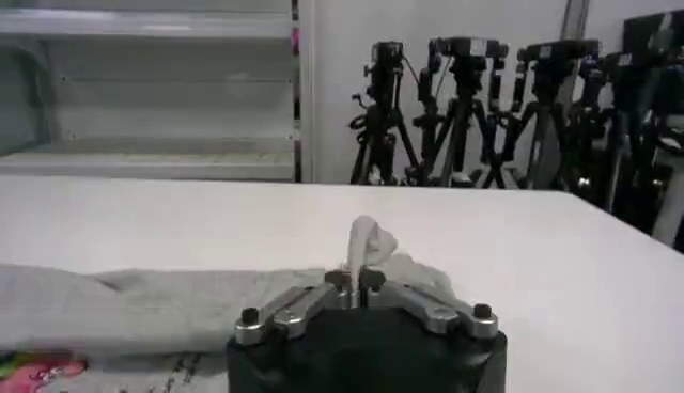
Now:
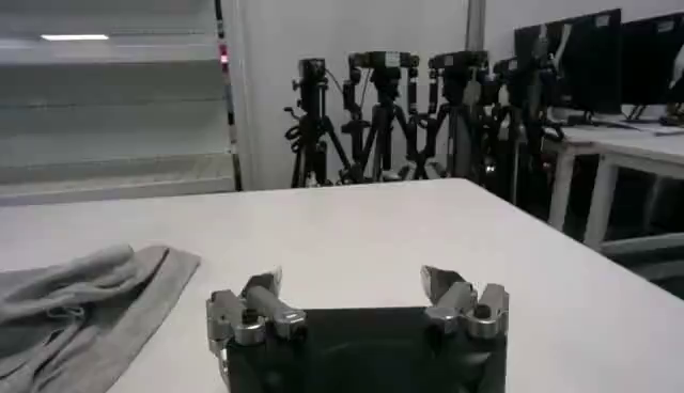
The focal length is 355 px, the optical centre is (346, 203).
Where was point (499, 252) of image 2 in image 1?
[645, 305]
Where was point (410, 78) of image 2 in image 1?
[495, 70]
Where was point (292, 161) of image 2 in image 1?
[356, 153]
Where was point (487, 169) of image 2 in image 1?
[581, 181]
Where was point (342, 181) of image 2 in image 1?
[408, 179]
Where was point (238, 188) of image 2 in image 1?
[298, 176]
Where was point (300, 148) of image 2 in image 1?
[366, 140]
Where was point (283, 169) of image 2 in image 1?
[345, 160]
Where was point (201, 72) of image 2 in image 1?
[271, 53]
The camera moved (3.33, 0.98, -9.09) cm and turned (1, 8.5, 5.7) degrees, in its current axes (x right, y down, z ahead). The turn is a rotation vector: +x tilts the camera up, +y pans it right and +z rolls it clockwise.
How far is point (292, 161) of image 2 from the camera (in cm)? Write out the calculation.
Same point in image 1: (356, 153)
Lens distortion: small
With the camera's turn undone = (356, 153) rotated by (-1, -8.5, -5.7) degrees = (298, 161)
Disparity in x = 298 - 292 = 6 px, too small to triangulate
Depth: about 163.1 cm
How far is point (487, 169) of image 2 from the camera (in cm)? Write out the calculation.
Same point in image 1: (581, 181)
Lens distortion: small
With the camera's turn undone = (581, 181) rotated by (-1, -8.5, -5.7) degrees = (509, 170)
Disparity in x = 509 - 487 = 22 px
Pixels from centre = 509 - 346 = 163 px
Depth = (focal length * move right - pixels from centre * move ahead) / disparity = (355 * 3.33 - 163 * (-9.09)) / 22 = (1182.15 - (-1481.67)) / 22 = 2663.82 / 22 = 121.1 cm
